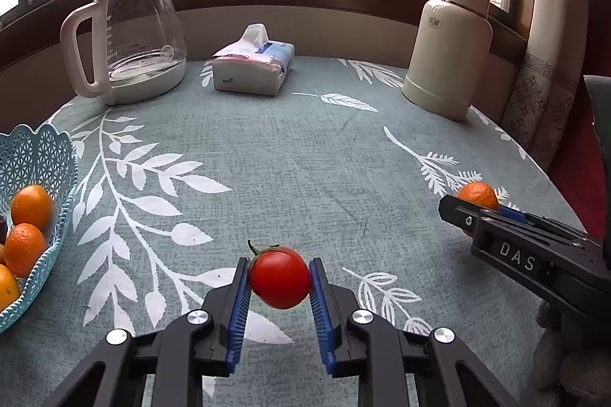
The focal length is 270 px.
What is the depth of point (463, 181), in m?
0.237
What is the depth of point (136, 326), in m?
0.127
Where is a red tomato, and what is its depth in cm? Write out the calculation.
Position in the image: (279, 275)
Edges: (248, 275), (310, 276)
Span in pixels = sqrt((310 - 248)**2 + (276 - 275)**2) = 62 px
Physical span ~ 2.5 cm
Distance = focal length * physical span / span in pixels = 270 * 2.5 / 62 = 10.9 cm
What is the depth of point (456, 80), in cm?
31.6
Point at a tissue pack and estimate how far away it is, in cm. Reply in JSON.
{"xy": [255, 65], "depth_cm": 31.6}
